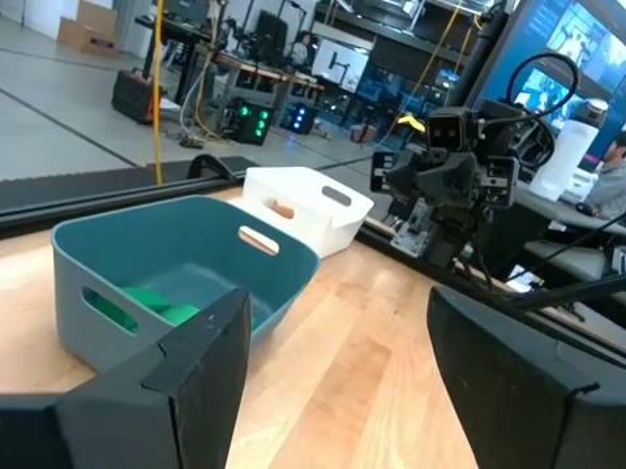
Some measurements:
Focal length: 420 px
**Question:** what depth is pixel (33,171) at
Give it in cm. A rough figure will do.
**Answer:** ~222cm

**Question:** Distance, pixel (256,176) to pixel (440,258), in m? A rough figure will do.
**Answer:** ~0.34m

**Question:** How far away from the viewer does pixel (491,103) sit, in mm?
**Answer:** ~544mm

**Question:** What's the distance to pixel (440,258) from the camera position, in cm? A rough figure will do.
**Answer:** ~70cm

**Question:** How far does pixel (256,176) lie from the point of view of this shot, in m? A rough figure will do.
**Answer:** ~0.56m

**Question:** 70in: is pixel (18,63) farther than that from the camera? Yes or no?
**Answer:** yes

